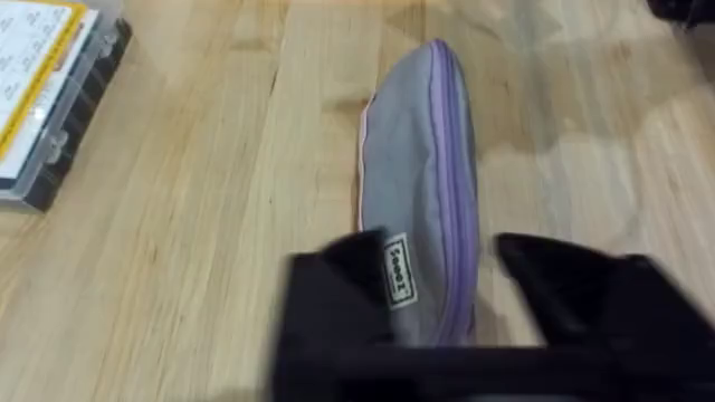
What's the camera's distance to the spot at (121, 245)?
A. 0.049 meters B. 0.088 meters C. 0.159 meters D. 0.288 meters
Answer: D. 0.288 meters
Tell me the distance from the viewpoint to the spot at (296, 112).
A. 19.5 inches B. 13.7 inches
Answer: B. 13.7 inches
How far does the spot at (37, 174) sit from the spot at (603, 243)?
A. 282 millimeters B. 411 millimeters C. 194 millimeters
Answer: B. 411 millimeters
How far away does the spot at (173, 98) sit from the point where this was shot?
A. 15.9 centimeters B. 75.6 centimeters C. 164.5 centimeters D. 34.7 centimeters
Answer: D. 34.7 centimeters
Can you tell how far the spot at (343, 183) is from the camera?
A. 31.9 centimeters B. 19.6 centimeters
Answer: A. 31.9 centimeters
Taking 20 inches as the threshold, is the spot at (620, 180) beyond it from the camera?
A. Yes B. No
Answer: B. No
